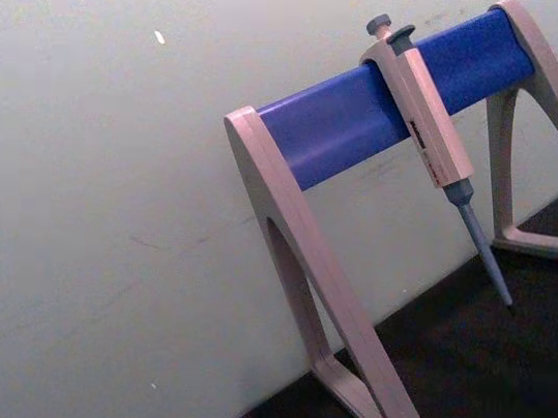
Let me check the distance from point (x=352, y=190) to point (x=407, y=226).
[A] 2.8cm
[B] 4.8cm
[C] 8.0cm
C
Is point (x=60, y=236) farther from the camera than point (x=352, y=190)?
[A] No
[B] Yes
A
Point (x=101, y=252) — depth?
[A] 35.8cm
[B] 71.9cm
A
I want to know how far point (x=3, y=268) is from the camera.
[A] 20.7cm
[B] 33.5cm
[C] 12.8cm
B
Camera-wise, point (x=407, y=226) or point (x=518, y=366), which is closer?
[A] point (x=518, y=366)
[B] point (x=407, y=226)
A
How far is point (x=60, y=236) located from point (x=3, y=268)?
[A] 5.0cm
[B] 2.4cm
A
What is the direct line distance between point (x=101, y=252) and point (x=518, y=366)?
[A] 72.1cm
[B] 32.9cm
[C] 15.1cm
B
